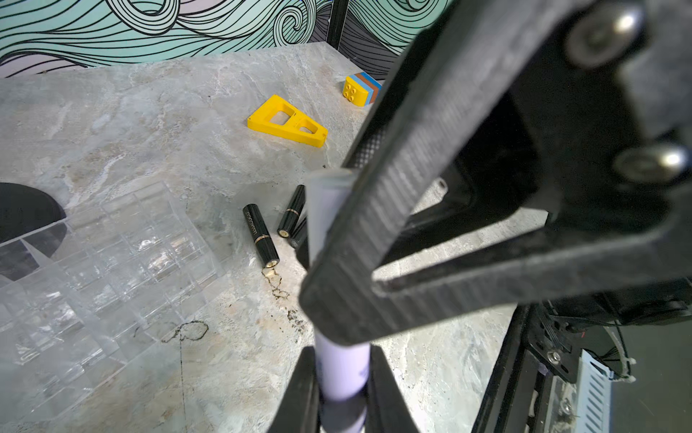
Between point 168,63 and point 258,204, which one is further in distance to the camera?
point 168,63

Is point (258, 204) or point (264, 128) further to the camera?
point (264, 128)

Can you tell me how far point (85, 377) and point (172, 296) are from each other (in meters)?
0.079

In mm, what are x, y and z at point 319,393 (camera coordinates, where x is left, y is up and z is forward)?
(6, -45, 68)

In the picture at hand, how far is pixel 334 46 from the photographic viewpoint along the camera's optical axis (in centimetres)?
75.3

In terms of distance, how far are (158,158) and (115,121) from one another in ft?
0.304

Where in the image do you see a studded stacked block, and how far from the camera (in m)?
(361, 87), 0.536 m

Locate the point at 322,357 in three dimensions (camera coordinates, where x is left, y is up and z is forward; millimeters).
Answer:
(5, -34, 64)

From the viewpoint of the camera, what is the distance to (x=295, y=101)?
499 mm

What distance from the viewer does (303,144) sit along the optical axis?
43.1 centimetres

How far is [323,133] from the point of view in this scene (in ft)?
1.443

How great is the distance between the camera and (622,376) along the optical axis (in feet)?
1.105

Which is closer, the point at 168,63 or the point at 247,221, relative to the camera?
the point at 247,221

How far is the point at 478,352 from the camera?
303mm

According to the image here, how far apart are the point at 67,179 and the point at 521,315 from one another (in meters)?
0.610

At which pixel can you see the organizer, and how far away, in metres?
(111,243), 0.260 metres

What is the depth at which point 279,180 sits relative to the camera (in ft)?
1.219

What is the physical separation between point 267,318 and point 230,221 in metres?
0.127

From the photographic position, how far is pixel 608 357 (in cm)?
34.9

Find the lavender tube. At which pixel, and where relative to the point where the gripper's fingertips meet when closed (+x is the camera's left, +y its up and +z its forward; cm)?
(342, 378), offset (0.0, 1.2, -3.2)
